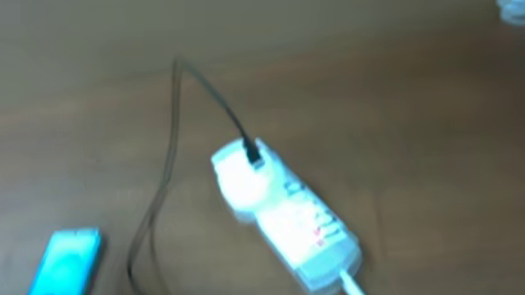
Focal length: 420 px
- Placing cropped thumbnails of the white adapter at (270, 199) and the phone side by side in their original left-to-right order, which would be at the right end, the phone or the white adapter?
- The white adapter.
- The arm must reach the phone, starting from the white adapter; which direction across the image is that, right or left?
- Left.
